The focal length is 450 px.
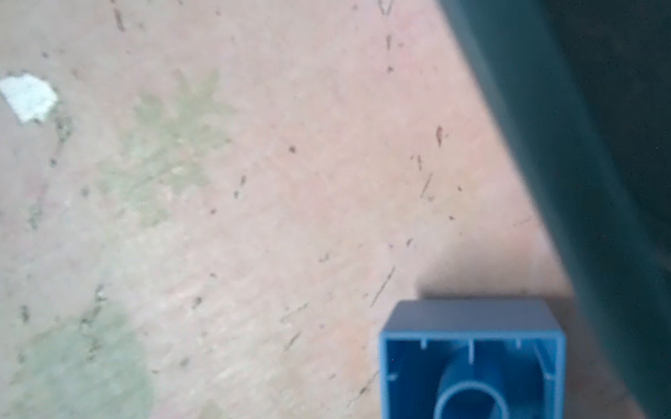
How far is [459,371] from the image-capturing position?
7.6cm

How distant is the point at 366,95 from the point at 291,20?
0.021 metres

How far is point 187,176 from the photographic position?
0.109m

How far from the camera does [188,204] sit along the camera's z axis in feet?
0.360

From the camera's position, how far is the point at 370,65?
0.097 meters

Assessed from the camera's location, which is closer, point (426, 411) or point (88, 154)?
point (426, 411)

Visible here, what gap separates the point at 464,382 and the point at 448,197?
0.037 metres

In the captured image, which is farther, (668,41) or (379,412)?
(379,412)

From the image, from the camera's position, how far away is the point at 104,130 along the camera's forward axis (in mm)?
114

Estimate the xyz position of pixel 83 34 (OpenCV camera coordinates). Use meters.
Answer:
(-0.049, -0.034, 0.113)

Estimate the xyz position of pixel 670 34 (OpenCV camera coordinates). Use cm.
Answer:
(6.6, -3.3, 7.6)

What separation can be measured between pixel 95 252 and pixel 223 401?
0.041 meters

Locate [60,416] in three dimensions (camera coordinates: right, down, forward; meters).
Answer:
(-0.059, 0.044, 0.122)

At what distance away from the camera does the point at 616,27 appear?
0.258 feet

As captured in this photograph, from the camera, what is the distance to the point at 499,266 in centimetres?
9.2

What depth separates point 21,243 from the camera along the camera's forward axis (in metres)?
0.121

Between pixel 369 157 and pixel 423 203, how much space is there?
0.015 metres

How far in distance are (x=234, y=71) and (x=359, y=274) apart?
48 mm

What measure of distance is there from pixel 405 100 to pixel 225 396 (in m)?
0.074

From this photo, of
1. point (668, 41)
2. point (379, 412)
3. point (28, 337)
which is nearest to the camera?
point (668, 41)

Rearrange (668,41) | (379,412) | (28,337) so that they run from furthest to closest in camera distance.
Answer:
(28,337)
(379,412)
(668,41)

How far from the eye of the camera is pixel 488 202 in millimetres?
91

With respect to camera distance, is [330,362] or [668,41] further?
[330,362]
